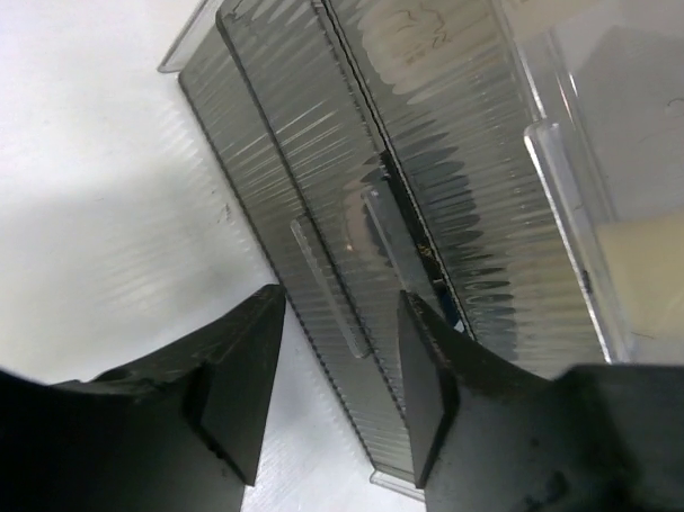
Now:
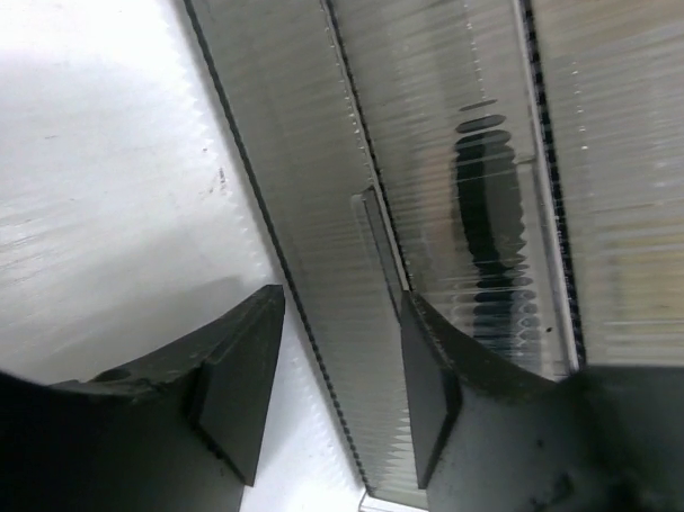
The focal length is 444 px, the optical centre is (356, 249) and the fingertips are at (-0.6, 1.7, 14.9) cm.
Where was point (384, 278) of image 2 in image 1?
[327, 284]
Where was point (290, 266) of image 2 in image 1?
[279, 275]
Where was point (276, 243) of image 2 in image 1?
[269, 258]
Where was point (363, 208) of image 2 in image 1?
[300, 230]
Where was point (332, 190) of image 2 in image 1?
[283, 217]
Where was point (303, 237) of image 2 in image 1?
[279, 253]
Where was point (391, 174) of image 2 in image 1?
[313, 204]
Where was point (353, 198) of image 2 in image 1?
[292, 222]
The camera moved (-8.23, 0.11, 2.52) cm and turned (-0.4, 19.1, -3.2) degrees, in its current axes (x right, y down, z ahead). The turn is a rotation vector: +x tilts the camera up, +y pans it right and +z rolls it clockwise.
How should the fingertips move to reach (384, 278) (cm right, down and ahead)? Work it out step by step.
Same point in image 1: (327, 284)
Lens distortion: small
Without the rotation = (327, 284) rotated by (0.4, -19.1, 3.2) degrees = (167, 277)
Parallax in x = 167 - 384 = -217 px
Pixels from centre = 167 - 356 = -189 px
Depth = (focal length × move right - pixels from centre × move ahead) / parallax = (444 × (-8.23) - (-189) × 2.52) / (-217) = (-3654.12 - (-476.28)) / (-217) = -3177.84 / (-217) = 14.6 cm
Right of the camera = (x - centre x) × depth / focal length = (384 - 356) × 14.6 / 444 = 0.9 cm
Down from the camera = (y - centre y) × depth / focal length = (278 - 249) × 14.6 / 444 = 1.0 cm
From the fingertips = (right, down, depth) - fingertips = (0.9, 1.0, 14.6) - (-0.6, 1.7, 14.9) = (1.5, -0.7, -0.3) cm
Would closing now pinch that exact spot? yes
